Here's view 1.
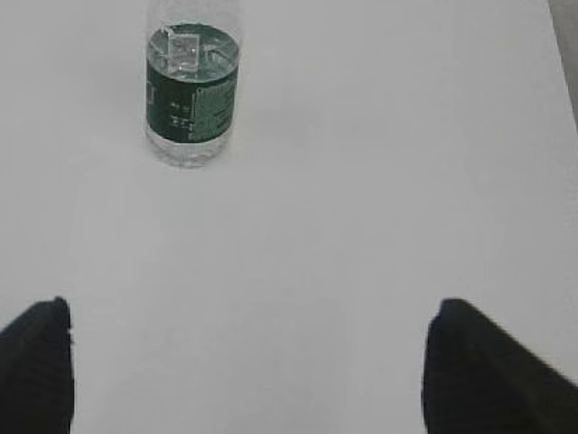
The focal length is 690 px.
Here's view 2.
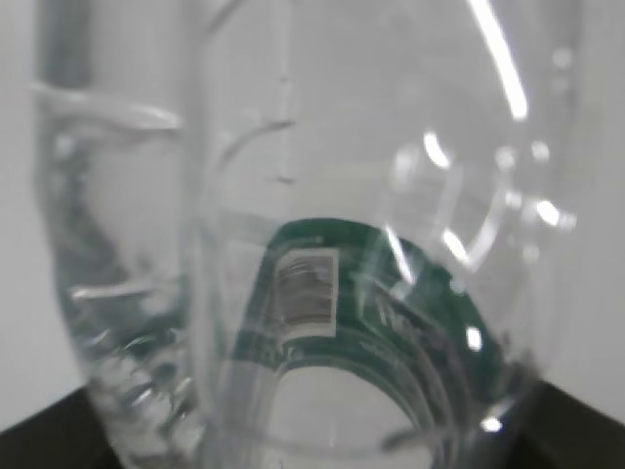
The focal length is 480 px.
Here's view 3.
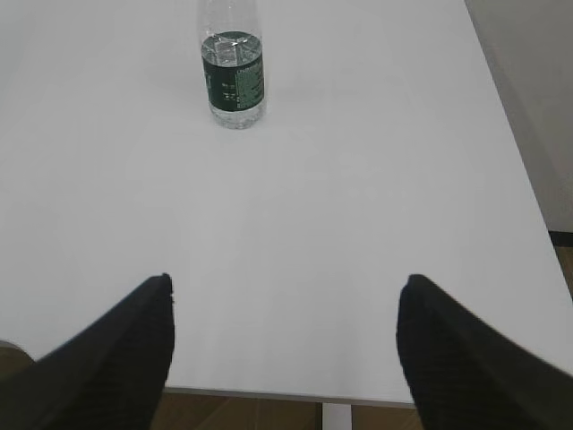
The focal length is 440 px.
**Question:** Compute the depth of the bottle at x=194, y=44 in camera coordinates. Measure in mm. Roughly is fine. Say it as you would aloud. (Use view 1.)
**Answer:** Three hundred ninety-five millimetres

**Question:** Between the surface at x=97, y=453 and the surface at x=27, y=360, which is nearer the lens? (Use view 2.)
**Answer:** The surface at x=97, y=453

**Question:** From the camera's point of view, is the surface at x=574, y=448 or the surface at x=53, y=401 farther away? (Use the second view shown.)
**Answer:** The surface at x=53, y=401

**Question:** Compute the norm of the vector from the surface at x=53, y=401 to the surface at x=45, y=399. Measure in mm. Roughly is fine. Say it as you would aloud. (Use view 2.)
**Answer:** Thirteen millimetres

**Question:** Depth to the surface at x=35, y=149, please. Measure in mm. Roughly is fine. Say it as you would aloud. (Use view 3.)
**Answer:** Four hundred forty-three millimetres

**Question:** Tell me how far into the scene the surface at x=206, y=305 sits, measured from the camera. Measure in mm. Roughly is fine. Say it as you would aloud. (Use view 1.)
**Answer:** Four hundred ten millimetres

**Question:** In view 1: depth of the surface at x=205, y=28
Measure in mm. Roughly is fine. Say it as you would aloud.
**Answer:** Three hundred ninety-two millimetres

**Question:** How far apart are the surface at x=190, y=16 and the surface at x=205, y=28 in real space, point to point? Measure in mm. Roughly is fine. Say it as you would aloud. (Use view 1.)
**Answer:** Twelve millimetres

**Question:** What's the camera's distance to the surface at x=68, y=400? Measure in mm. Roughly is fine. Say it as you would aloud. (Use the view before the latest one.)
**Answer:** Seventy-five millimetres

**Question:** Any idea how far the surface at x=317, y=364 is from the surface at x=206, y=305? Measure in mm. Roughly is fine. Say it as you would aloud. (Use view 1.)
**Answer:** Seventy-three millimetres

